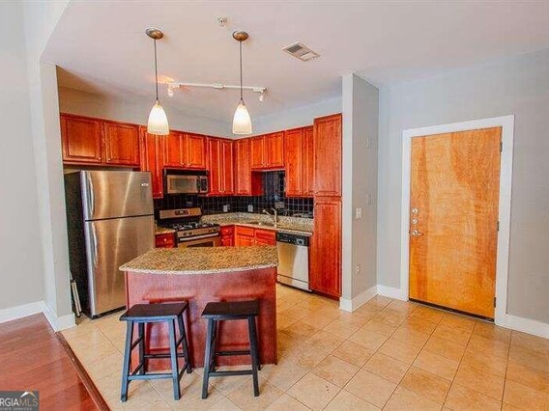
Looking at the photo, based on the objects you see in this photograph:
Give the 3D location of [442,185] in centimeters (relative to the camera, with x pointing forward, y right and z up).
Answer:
(311, 195, 23)

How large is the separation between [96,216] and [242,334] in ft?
7.15

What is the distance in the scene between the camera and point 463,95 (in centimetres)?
292

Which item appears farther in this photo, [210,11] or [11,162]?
[11,162]

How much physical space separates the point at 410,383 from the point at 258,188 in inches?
146

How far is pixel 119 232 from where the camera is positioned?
337cm

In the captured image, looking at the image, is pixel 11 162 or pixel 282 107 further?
pixel 282 107

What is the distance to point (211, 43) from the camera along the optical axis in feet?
8.00

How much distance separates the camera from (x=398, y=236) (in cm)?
347

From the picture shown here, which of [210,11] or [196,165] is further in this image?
[196,165]

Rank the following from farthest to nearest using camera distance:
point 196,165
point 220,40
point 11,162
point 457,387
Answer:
point 196,165
point 11,162
point 220,40
point 457,387

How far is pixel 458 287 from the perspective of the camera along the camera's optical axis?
9.99ft

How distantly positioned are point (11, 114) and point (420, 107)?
4.69 meters

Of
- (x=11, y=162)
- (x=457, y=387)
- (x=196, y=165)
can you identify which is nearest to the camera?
(x=457, y=387)

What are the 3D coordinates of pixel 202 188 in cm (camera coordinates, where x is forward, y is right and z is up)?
(466, -119, 28)

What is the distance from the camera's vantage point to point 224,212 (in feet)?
17.5

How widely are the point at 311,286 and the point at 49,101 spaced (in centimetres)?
364

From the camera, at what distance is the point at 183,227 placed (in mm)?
4248

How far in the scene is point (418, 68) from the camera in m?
2.88

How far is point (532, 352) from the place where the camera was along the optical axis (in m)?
2.33

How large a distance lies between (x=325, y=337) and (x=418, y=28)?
286 centimetres

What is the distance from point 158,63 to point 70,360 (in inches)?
113

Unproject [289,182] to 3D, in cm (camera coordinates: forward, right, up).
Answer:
(425, 24, 35)
